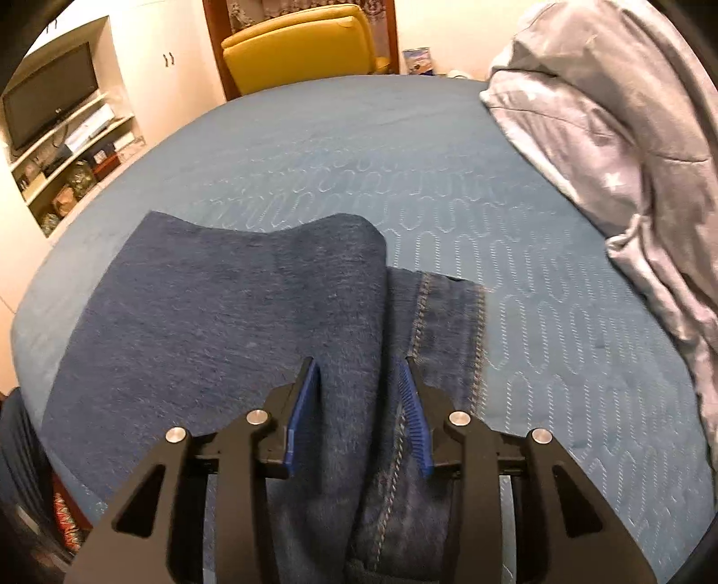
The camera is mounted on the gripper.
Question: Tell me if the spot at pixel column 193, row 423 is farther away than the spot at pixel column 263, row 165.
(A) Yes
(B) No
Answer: B

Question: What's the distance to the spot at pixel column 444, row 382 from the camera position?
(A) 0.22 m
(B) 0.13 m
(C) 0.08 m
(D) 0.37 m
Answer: B

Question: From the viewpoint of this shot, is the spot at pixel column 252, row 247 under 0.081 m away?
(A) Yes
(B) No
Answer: B

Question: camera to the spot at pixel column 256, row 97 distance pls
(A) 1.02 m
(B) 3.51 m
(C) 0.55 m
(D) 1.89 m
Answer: A

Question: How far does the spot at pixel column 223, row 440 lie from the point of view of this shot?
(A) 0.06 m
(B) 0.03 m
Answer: A

